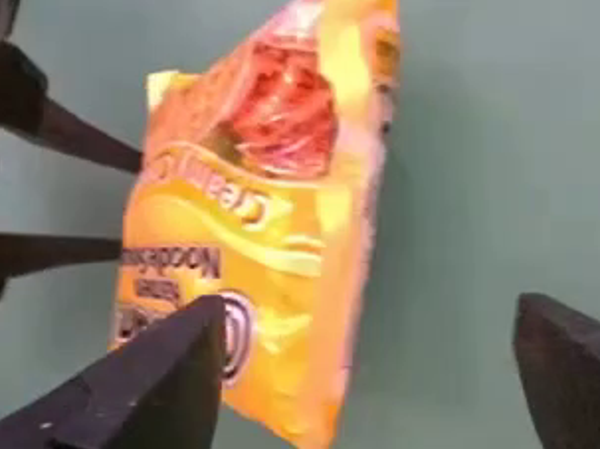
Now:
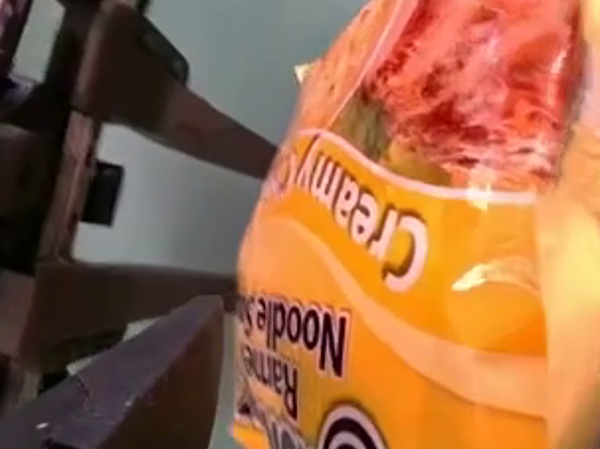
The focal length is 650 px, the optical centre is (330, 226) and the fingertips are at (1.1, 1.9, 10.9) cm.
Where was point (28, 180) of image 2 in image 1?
out of view
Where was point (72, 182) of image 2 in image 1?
out of view
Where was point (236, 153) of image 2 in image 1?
[97, 150]
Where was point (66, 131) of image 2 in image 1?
out of view
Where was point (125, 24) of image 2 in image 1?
[6, 54]
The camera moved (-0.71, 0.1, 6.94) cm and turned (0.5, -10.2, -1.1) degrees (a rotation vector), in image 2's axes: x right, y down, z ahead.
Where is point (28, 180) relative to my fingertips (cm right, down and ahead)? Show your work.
In image 1: out of view, so can't triangulate
Estimated depth: about 16.9 cm
Right of the camera = (x - centre x) * depth / focal length = (28 - 330) * 16.9 / 650 = -7.9 cm
Down from the camera = (y - centre y) * depth / focal length = (180 - 226) * 16.9 / 650 = -1.2 cm
Offset = (right, down, depth) - fingertips = (-7.9, -1.2, 16.9) - (1.1, 1.9, 10.9) = (-9.0, -3.1, 6.0) cm
Is that point where the fingertips would close? no
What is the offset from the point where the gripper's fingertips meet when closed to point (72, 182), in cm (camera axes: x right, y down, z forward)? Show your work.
In image 1: out of view, so can't triangulate
Estimated depth: about 17.8 cm
Right of the camera = (x - centre x) * depth / focal length = (72 - 330) * 17.8 / 650 = -7.1 cm
Down from the camera = (y - centre y) * depth / focal length = (182 - 226) * 17.8 / 650 = -1.2 cm
Offset = (right, down, depth) - fingertips = (-7.1, -1.2, 17.8) - (1.1, 1.9, 10.9) = (-8.2, -3.1, 6.9) cm
Is that point where the fingertips would close? no
